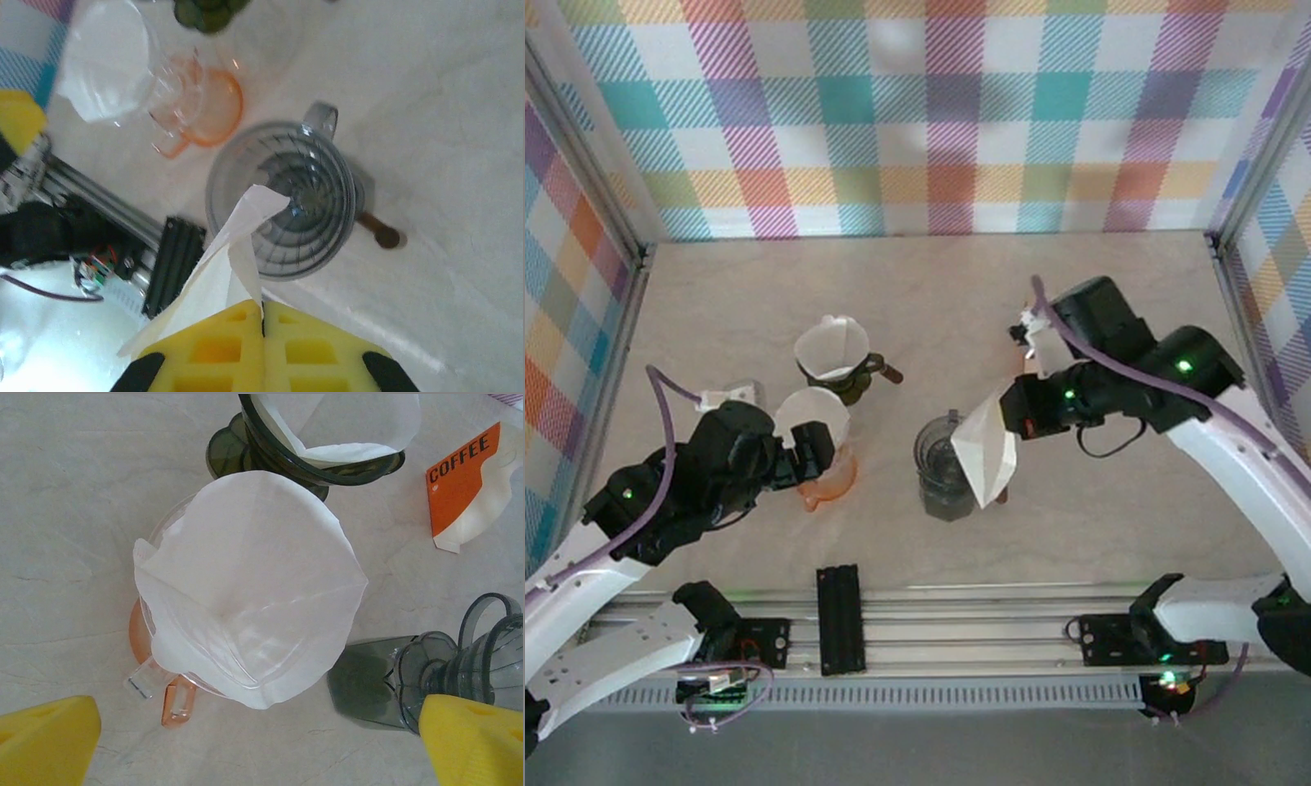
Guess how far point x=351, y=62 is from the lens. 35.7 cm
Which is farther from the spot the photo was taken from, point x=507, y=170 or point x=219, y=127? Point x=219, y=127
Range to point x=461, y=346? 30.8 cm
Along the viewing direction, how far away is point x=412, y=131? 32.9 cm
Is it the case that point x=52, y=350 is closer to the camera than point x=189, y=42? No
